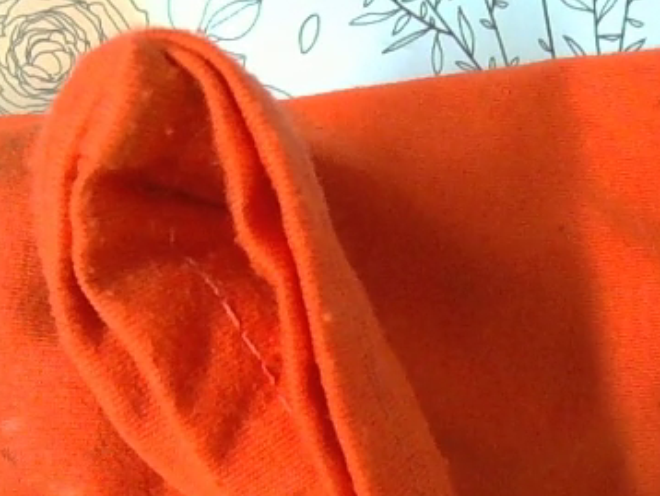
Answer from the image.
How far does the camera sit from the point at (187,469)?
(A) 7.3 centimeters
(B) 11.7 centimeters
(A)
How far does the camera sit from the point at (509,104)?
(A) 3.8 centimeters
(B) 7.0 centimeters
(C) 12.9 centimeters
(C)
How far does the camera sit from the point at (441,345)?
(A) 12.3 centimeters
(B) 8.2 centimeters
(A)
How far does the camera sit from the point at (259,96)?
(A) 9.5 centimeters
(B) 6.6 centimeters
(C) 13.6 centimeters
(B)
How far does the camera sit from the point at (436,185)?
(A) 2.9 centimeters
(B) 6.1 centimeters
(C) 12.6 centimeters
(C)
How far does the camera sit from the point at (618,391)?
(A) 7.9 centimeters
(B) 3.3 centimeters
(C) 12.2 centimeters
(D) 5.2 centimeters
(C)
